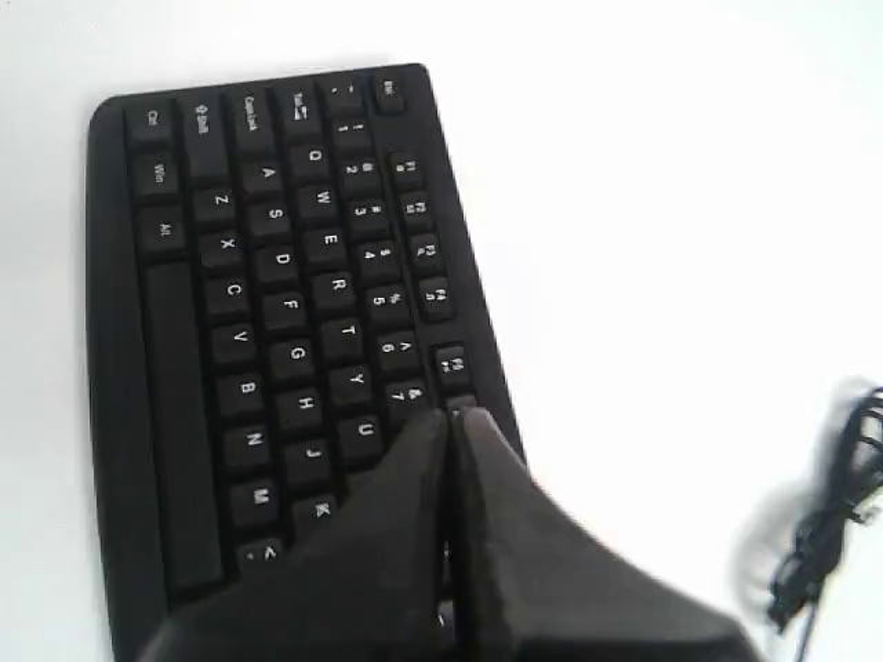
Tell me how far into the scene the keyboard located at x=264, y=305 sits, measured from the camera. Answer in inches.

9.7 inches from the camera.

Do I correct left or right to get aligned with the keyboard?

Left, judging by the image.

